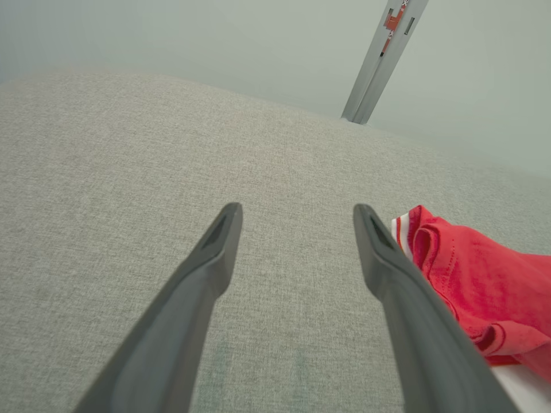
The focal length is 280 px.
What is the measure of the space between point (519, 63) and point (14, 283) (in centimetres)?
93.5

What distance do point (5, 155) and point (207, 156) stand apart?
16.7cm

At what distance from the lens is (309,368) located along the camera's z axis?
172mm

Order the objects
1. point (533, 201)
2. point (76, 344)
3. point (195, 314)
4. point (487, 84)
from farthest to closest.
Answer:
point (487, 84) → point (533, 201) → point (76, 344) → point (195, 314)

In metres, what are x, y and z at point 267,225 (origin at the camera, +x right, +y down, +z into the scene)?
(-0.007, 0.015, 0.233)

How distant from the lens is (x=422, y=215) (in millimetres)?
225

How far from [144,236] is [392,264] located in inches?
7.19

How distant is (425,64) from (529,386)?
663mm

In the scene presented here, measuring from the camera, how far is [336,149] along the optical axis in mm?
343

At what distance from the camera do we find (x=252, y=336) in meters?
0.18

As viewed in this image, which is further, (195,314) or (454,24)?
(454,24)

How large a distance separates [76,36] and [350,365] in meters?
0.86

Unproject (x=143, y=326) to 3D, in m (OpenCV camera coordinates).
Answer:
(-0.029, 0.027, 0.063)

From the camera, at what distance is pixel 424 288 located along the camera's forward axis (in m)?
0.07

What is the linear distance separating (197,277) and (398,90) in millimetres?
752

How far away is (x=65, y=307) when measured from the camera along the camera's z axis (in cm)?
16.6

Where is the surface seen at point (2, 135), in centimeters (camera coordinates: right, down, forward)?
(-24.9, -6.5, 25.1)

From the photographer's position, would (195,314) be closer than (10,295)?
Yes

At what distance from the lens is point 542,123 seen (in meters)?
0.69

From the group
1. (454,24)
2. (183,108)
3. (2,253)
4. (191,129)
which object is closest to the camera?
(2,253)

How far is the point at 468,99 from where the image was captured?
67.0 centimetres

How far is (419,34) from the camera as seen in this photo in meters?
0.58
